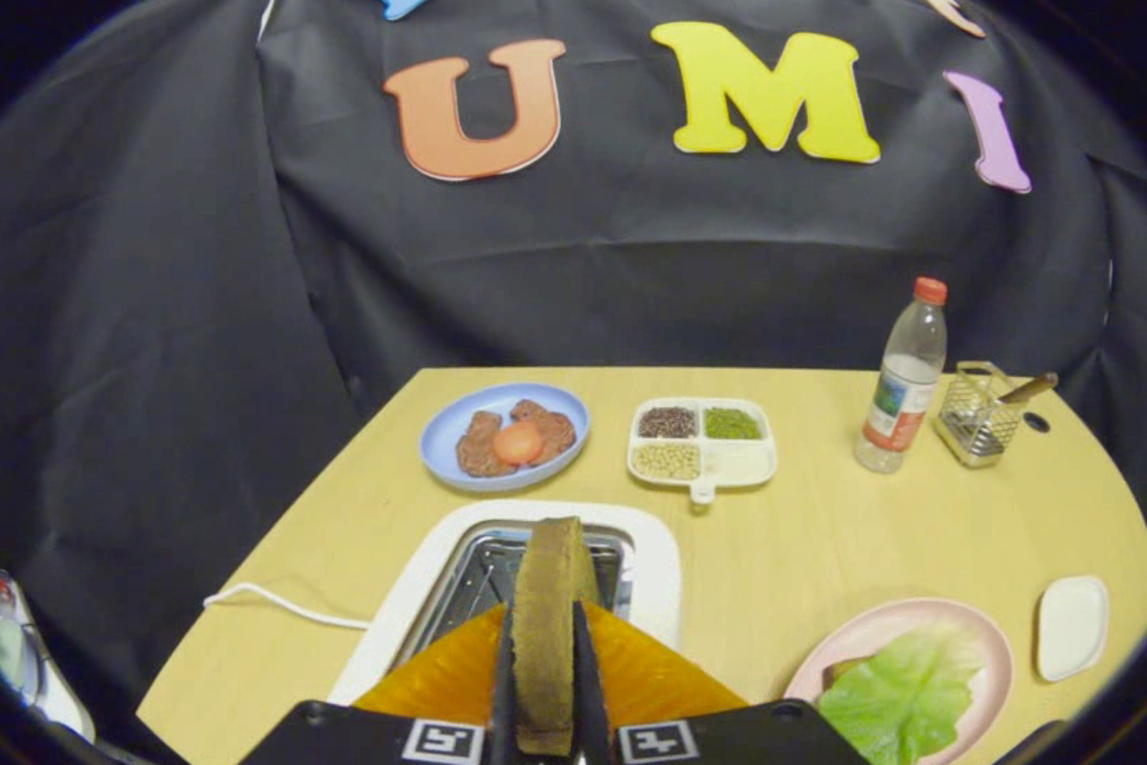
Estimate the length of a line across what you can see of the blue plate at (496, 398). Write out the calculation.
True span ~ 20.4 cm
Opposite edges: (428, 466), (585, 407)
Apparent span = sqrt((585 - 428)**2 + (466 - 407)**2) = 168 px
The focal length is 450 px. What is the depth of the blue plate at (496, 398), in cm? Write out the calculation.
Depth = focal length * true span / apparent span = 450 * 20.4 / 168 = 54.6 cm
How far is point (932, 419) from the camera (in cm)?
46.0
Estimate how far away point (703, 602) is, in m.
0.307
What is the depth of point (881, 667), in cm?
19.3
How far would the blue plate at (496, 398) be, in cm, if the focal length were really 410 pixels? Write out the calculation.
Depth = focal length * true span / apparent span = 410 * 20.4 / 168 = 49.8 cm
